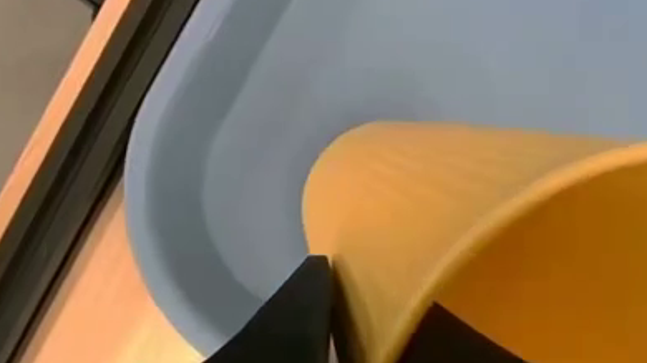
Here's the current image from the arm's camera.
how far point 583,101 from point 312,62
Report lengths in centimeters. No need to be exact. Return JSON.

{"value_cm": 9}

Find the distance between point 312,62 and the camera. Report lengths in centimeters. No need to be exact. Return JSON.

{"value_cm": 19}

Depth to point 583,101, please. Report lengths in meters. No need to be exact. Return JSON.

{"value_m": 0.19}

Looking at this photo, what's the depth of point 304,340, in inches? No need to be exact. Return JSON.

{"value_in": 3}

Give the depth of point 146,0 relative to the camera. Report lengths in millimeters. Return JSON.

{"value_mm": 169}

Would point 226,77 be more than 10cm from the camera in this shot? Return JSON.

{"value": true}

